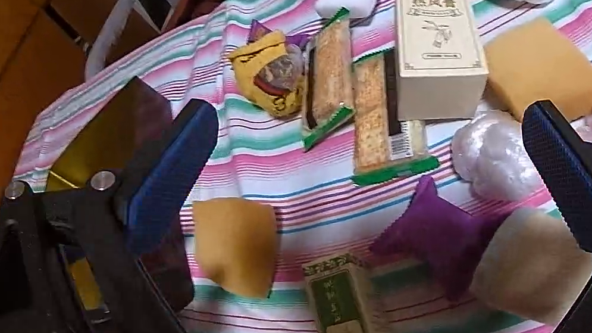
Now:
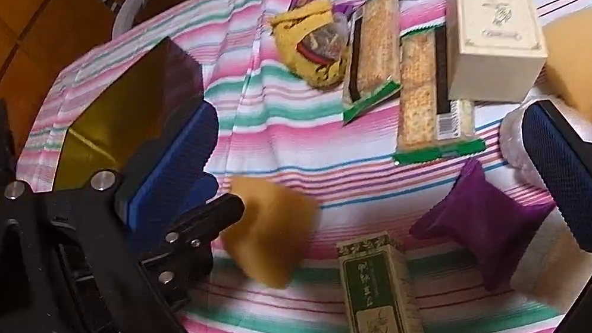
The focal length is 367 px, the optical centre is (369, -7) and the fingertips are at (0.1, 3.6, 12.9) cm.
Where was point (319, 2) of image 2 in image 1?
[273, 35]
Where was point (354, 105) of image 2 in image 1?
[312, 132]
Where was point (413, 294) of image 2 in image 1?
[381, 309]
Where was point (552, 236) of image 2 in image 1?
[505, 245]
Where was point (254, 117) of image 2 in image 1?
[221, 149]
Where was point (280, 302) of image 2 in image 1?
[257, 323]
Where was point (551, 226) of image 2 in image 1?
[504, 236]
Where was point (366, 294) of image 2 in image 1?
[333, 311]
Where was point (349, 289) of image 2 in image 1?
[317, 307]
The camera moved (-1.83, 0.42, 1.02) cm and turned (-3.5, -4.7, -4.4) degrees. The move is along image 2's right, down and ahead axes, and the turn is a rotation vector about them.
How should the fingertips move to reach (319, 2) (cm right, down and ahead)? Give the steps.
In image 1: (273, 35)
Lens distortion: too large to triangulate
Depth ≈ 29.6 cm
Right of the camera = (x - centre x) · depth / focal length = (319 - 369) · 29.6 / 367 = -4.0 cm
Down from the camera = (y - centre y) · depth / focal length = (2 - (-7)) · 29.6 / 367 = 0.7 cm
Offset = (right, down, depth) - fingertips = (-4.0, 0.7, 29.6) - (0.1, 3.6, 12.9) = (-4.1, -2.9, 16.7) cm
Would closing now pinch that exact spot? no
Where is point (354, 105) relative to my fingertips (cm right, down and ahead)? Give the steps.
In image 1: (312, 132)
Lens distortion: too large to triangulate
Depth ≈ 26.5 cm
Right of the camera ≈ -1.1 cm
Down from the camera ≈ 8.4 cm
Offset = (right, down, depth) - fingertips = (-1.1, 8.4, 26.5) - (0.1, 3.6, 12.9) = (-1.2, 4.8, 13.6) cm
Would closing now pinch that exact spot? no
